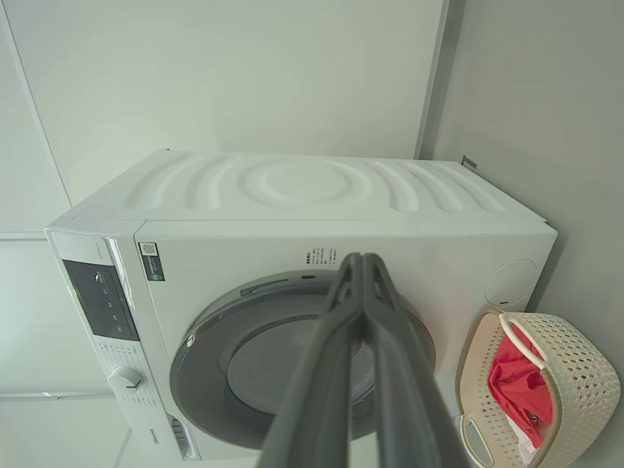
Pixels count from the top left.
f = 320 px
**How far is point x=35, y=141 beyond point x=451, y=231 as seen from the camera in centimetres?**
Around 47.6 cm.

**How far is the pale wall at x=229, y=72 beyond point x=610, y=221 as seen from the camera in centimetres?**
Around 54.4 cm.

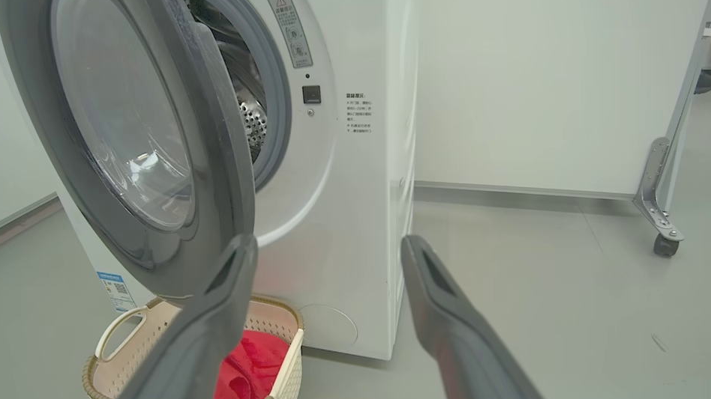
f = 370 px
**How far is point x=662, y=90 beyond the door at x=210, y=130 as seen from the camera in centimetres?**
Around 66.8 cm.

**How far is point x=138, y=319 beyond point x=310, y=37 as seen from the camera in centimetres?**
Around 33.7 cm.

